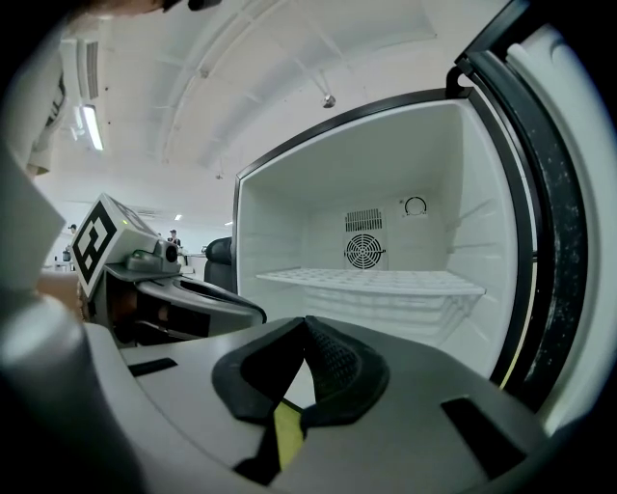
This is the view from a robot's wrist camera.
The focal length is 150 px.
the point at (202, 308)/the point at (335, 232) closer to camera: point at (202, 308)
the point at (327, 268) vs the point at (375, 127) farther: point at (327, 268)
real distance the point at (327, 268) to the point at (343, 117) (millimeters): 334
